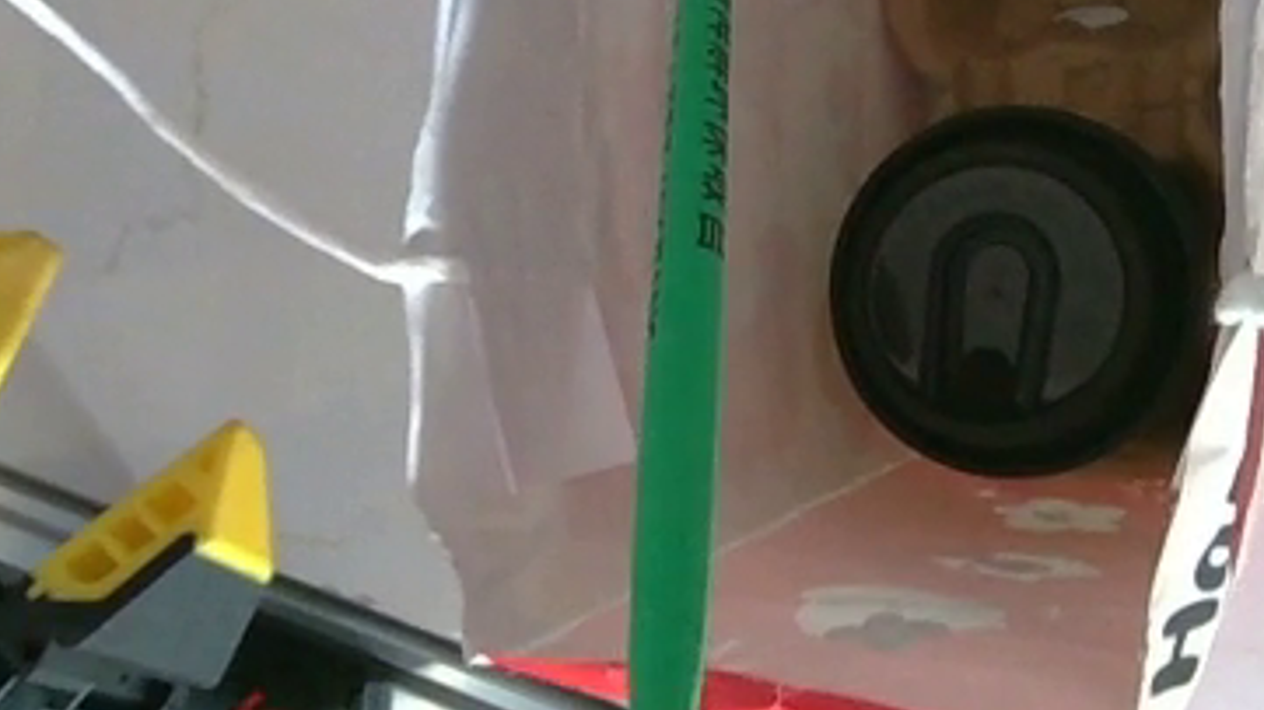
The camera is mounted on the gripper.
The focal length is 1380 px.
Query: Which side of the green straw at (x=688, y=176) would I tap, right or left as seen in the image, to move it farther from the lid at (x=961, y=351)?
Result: Right.
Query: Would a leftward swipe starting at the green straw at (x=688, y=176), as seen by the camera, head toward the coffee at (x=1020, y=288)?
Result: No.
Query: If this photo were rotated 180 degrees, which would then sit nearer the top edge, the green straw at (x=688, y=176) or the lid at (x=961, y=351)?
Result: The lid.
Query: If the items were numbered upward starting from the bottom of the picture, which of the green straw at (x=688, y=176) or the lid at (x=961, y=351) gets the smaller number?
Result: The lid.
